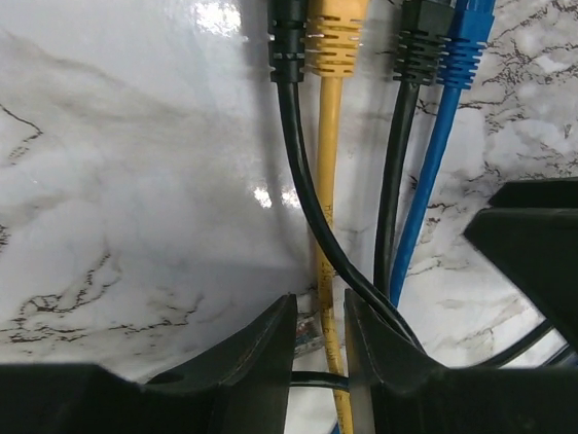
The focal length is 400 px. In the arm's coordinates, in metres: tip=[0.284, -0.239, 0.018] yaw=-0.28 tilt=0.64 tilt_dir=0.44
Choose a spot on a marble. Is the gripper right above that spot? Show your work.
Marble: at (154, 230)
Going straight down, the gripper lands at: (307, 289)
Error right in the picture ≈ -0.048 m
Error up in the picture ≈ 0.035 m
Picture right, in the arm's axes = (cos(yaw), sin(yaw)) = (cos(-0.28), sin(-0.28)) = (0.961, -0.276)
Picture up, in the arm's axes = (-sin(yaw), cos(yaw)) = (0.276, 0.961)
Move = error right * picture right + error up * picture up = -0.048 * (0.961, -0.276) + 0.035 * (0.276, 0.961) = (-0.036, 0.047) m
Goal = tip + move = (0.284, -0.239) + (-0.036, 0.047) = (0.248, -0.192) m
Distance to move = sqrt((-0.036)^2 + 0.047^2) = 0.059 m
Lined up (within 0.02 m)? 0.059 >= 0.02, so no
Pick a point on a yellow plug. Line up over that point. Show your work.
Yellow plug: at (336, 15)
Going straight down, the gripper lands at: (307, 289)
Error right in the picture ≈ 0.002 m
Error up in the picture ≈ 0.090 m
Picture right, in the arm's axes = (cos(yaw), sin(yaw)) = (cos(-0.28), sin(-0.28)) = (0.961, -0.276)
Picture up, in the arm's axes = (-sin(yaw), cos(yaw)) = (0.276, 0.961)
Move = error right * picture right + error up * picture up = 0.002 * (0.961, -0.276) + 0.090 * (0.276, 0.961) = (0.027, 0.086) m
Goal = tip + move = (0.284, -0.239) + (0.027, 0.086) = (0.311, -0.153) m
Distance to move = sqrt(0.027^2 + 0.086^2) = 0.090 m
Lined up before the move (within 0.02 m)? 0.090 >= 0.02, so no
